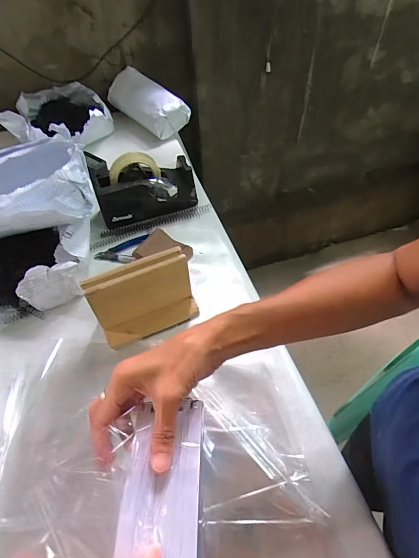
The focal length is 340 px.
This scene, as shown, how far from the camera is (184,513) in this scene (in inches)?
10.18

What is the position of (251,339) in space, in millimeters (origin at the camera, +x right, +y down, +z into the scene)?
(39, 56, 321)

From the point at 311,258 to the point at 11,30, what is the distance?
1.442 metres

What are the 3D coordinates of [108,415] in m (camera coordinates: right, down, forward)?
(-0.084, 0.114, 0.288)

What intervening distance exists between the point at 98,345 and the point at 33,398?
4.58 inches

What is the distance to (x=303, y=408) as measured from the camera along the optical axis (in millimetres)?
492

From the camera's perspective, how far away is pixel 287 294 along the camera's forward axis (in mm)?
336

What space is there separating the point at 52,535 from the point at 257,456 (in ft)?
0.865

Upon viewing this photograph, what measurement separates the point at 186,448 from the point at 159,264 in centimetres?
29.2

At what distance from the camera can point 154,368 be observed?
0.941ft

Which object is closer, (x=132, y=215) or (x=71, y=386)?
(x=71, y=386)

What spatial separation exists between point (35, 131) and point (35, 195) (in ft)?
1.385

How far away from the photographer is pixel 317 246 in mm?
1832

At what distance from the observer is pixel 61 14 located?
2.947ft

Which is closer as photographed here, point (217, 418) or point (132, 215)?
point (217, 418)

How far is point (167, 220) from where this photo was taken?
0.739 meters

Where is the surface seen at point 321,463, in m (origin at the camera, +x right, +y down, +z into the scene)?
(0.145, 0.239, 0.445)

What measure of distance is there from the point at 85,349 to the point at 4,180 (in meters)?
0.364

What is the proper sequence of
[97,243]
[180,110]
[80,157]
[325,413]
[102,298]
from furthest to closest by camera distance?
[325,413] → [180,110] → [97,243] → [80,157] → [102,298]

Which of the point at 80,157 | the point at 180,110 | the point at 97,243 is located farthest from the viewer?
the point at 180,110

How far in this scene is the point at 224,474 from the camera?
0.444 m

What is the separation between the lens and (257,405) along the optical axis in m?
0.492
